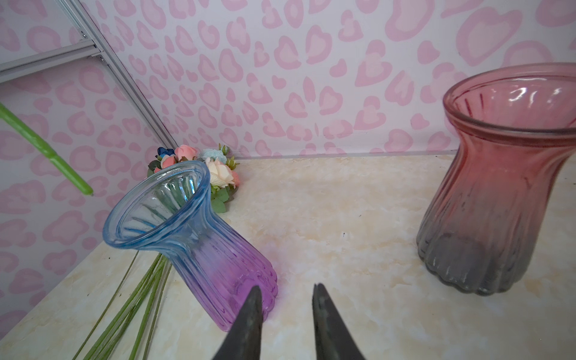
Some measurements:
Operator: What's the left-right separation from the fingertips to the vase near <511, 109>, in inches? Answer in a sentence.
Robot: Measured sideways from the fingers, the position of the vase near <511, 109> is 7.8 in to the right.
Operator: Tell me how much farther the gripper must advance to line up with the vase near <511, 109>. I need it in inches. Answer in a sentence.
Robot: Counting only the direction the gripper points, the vase near <511, 109> is ahead of the jaw tips by 4.7 in.
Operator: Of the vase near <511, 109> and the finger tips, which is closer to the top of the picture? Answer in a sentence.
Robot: The vase near <511, 109> is closer to the top edge than the finger tips.
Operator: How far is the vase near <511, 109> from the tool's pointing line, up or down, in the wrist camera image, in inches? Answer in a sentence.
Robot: In the eye-in-hand camera, the up/down gap between the gripper's aim and the vase near <511, 109> is 2.4 in up.
